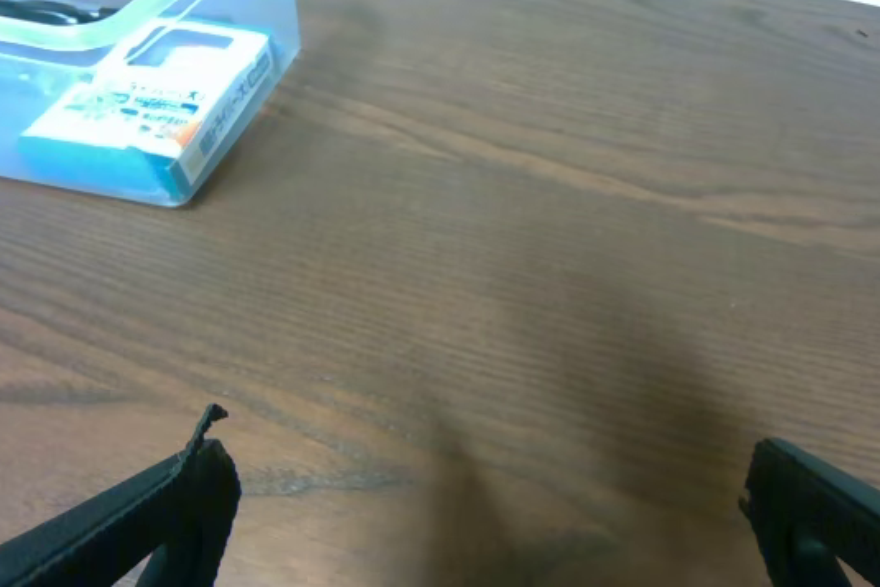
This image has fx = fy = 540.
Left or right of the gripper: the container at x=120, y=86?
The answer is left.
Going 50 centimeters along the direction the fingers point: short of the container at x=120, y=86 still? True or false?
False
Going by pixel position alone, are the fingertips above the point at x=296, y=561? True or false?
True.
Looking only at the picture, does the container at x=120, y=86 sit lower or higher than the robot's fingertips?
The container at x=120, y=86 is higher in the picture.
